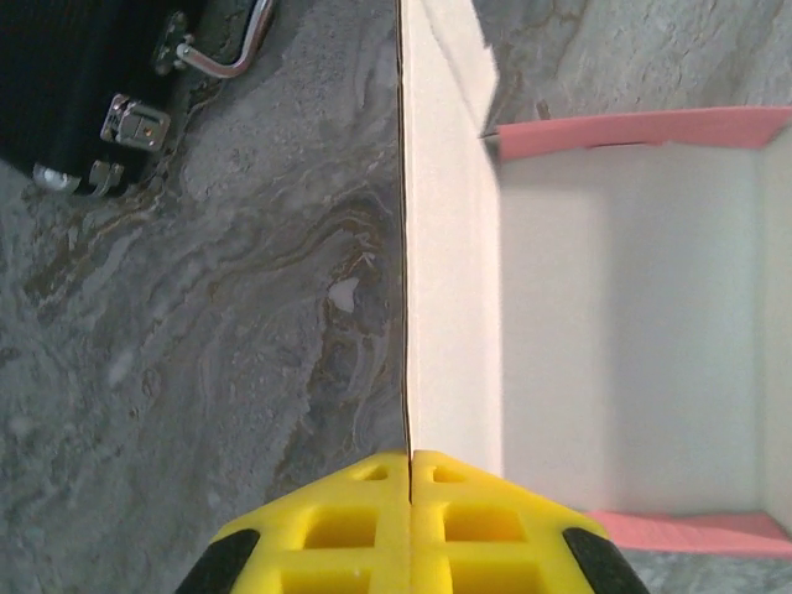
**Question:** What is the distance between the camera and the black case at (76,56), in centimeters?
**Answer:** 24.4 centimeters

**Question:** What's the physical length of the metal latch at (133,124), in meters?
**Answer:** 0.036 meters

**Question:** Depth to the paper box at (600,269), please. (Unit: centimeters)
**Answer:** 24.9 centimeters

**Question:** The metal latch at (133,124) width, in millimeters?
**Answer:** 25 millimeters

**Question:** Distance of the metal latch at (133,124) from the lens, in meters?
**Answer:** 0.269 meters

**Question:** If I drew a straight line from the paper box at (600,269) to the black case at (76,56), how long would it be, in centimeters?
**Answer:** 28.9 centimeters

